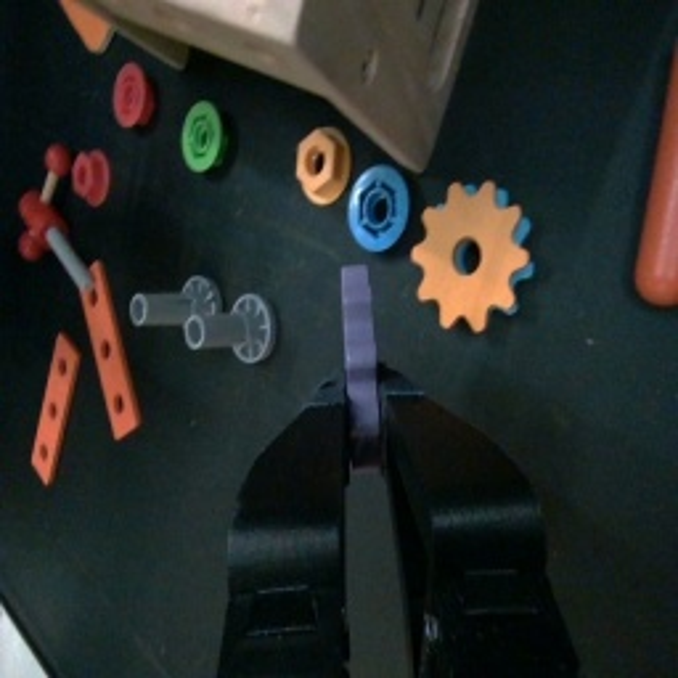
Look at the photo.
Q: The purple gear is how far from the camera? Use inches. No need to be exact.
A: 5
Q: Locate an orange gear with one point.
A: (472, 255)
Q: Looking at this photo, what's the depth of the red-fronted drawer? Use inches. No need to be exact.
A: Red-fronted drawer not found.
